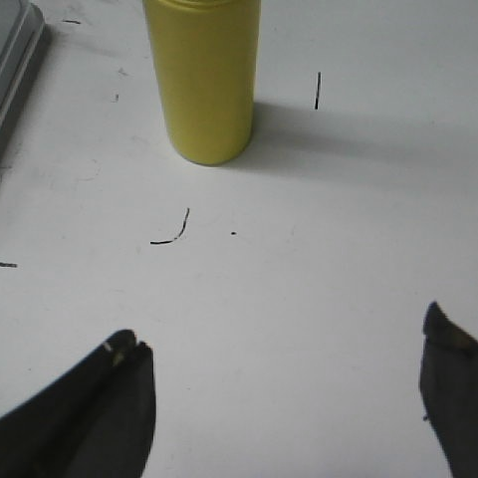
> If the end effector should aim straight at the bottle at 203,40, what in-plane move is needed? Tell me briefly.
Just 4.1 centimeters to the left and 7.2 centimeters up.
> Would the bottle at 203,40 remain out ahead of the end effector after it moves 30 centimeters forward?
no
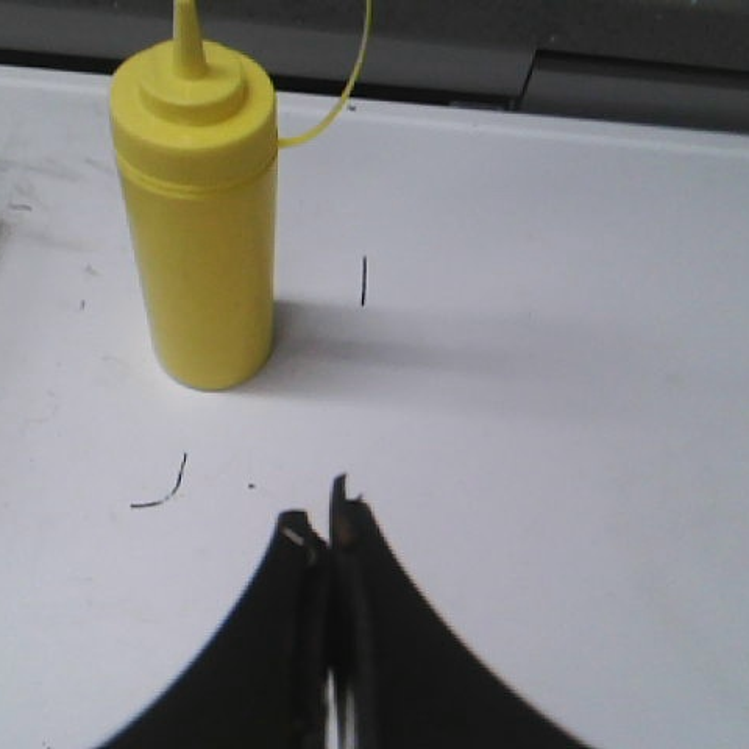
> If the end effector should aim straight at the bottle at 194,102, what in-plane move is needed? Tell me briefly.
Just 4.4 centimeters to the left and 6.0 centimeters up.
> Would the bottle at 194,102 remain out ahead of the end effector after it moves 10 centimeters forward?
yes
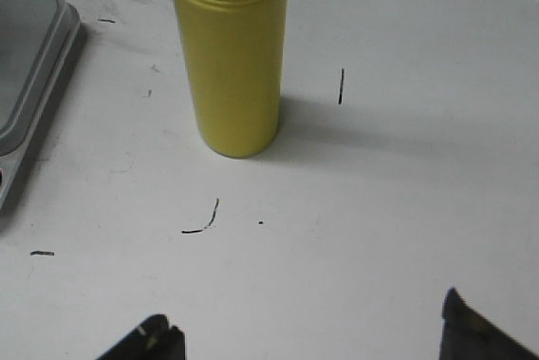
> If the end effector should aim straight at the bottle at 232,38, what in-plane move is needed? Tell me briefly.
Just 4.1 centimeters to the left and 7.2 centimeters up.
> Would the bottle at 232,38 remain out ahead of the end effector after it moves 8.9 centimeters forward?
yes
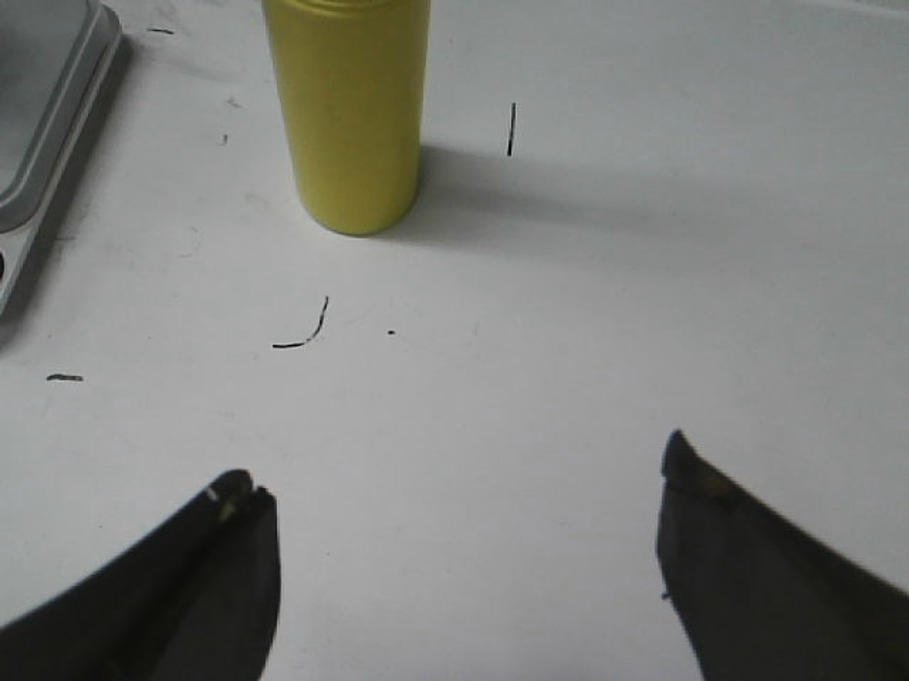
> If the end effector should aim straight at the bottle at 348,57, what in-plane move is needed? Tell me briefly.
Just 4.1 centimeters to the left and 7.2 centimeters up.
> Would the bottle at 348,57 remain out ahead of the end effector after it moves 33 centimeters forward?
no
